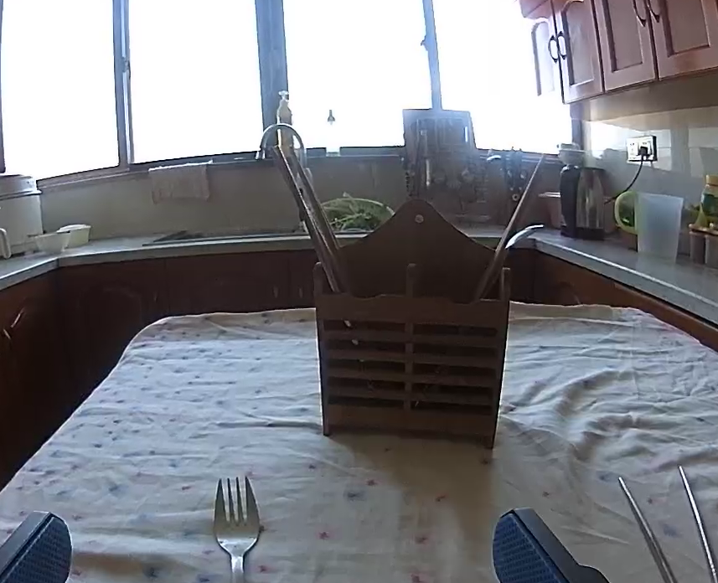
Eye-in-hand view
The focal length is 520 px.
1. Where in the image can you see a wooden utensil caddy?
<411, 360>
2. camera to point <247, 270> distance pls
Measure in metres. Leave out the unit.
1.44
